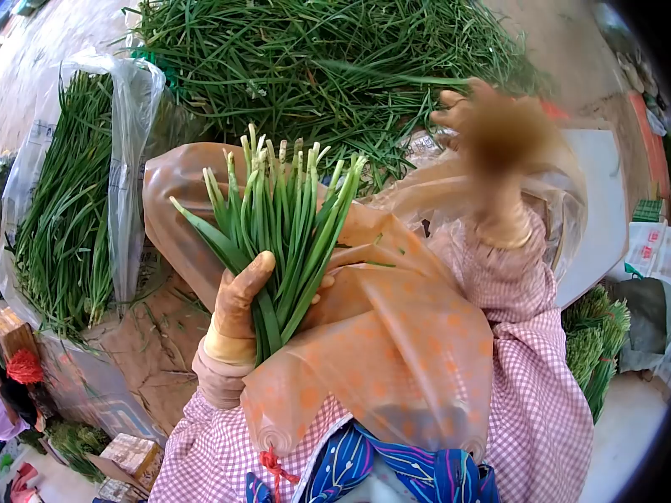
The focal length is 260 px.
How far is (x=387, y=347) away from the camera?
198 millimetres

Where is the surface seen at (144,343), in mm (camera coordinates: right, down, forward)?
(-665, 332, 682)

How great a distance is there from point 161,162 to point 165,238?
8.5 cm

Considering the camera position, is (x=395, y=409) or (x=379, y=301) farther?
(x=379, y=301)

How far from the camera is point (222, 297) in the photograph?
0.21m

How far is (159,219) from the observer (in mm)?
224

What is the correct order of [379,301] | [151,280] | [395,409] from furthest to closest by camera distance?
[151,280], [379,301], [395,409]

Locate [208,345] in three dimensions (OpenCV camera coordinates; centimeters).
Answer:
(-13.1, 9.9, 23.3)

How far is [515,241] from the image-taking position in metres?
0.20

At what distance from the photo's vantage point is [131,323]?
65.9 cm

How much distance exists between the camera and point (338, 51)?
1.644ft

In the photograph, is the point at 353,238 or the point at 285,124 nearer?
the point at 353,238

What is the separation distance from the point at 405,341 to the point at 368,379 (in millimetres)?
43

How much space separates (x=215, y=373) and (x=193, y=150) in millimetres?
247

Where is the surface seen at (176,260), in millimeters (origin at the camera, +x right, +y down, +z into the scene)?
(-181, 10, 254)

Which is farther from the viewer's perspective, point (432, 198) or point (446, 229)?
point (432, 198)

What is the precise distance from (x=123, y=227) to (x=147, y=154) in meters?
0.14

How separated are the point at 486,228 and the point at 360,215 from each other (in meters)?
0.16

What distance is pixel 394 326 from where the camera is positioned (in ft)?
0.64

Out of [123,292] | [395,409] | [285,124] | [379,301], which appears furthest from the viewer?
[285,124]

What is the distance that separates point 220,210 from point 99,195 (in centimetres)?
33.3

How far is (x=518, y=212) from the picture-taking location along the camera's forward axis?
19.7cm

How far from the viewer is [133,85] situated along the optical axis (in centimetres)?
26.0
